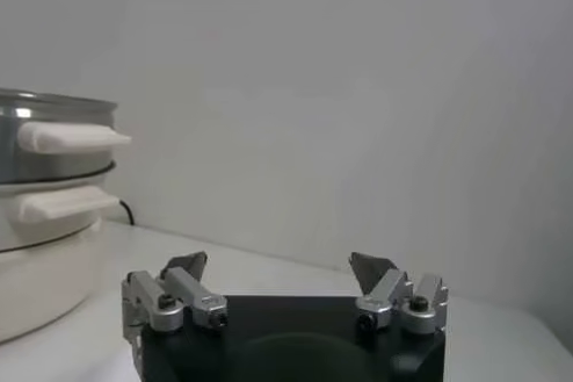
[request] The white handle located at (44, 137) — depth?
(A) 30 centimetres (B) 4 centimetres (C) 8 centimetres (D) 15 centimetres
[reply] (A)
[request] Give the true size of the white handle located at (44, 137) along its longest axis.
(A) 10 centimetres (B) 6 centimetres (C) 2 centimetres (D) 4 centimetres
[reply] (A)
